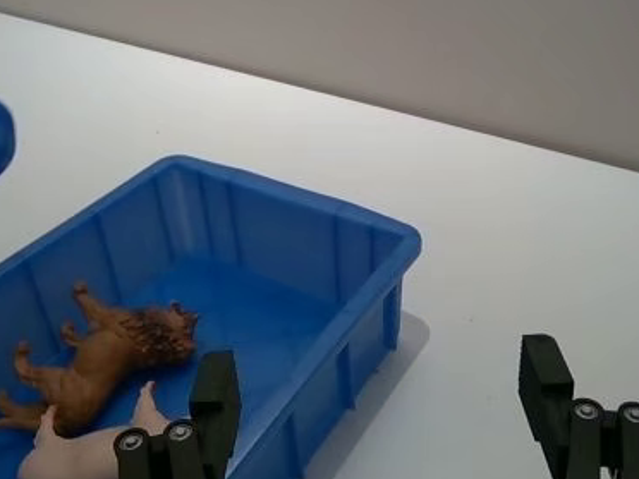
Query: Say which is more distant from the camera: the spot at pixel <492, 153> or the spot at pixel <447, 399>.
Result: The spot at pixel <492, 153>.
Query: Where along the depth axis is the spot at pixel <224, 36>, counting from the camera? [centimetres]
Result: 68.3 cm.
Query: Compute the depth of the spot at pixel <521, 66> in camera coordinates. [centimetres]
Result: 52.8 cm.
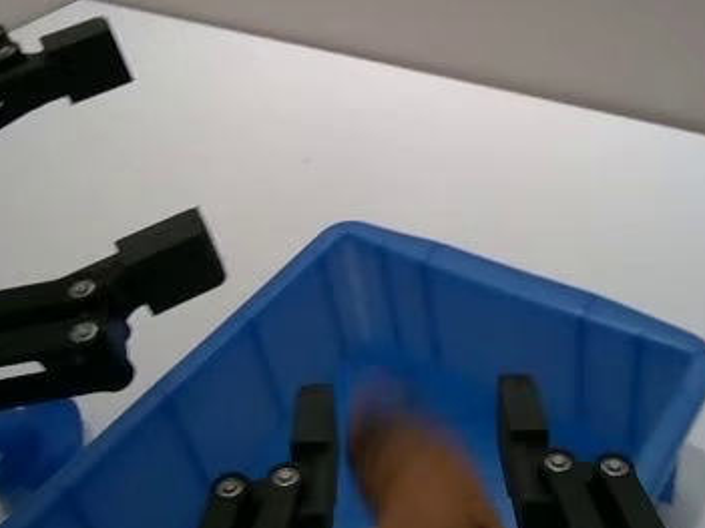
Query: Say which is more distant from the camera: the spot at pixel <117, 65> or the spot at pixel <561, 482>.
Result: The spot at pixel <117, 65>.
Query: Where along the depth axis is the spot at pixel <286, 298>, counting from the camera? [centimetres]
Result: 34.4 cm.
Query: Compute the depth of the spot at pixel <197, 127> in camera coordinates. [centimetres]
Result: 59.9 cm.
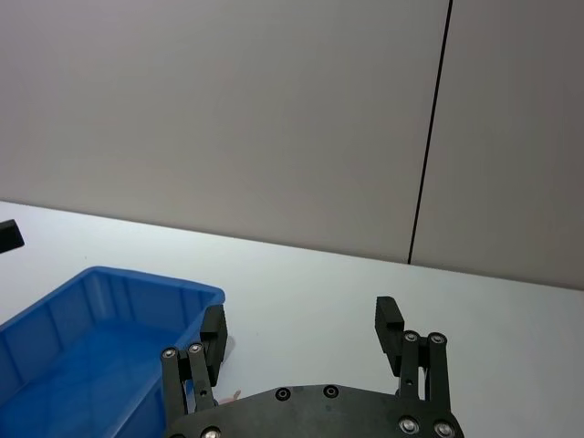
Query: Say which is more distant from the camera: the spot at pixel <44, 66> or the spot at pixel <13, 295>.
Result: The spot at pixel <44, 66>.
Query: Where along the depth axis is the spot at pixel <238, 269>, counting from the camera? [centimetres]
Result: 55.1 cm.
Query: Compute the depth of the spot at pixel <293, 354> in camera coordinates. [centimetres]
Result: 40.0 cm.
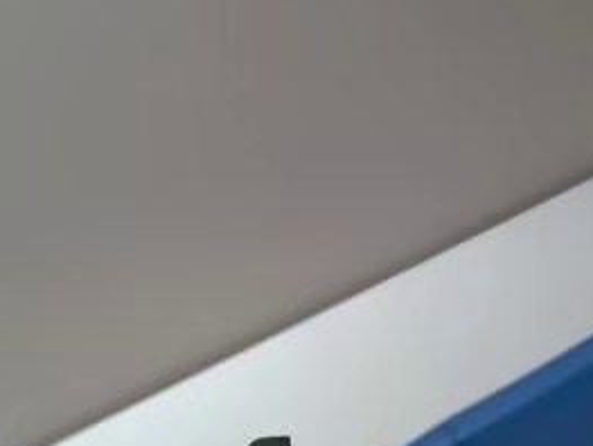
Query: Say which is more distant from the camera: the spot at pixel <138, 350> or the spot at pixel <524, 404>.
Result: The spot at pixel <138, 350>.
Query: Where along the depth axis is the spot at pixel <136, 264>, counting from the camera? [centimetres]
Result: 53.0 cm.
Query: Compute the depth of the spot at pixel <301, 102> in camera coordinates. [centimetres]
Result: 53.0 cm.
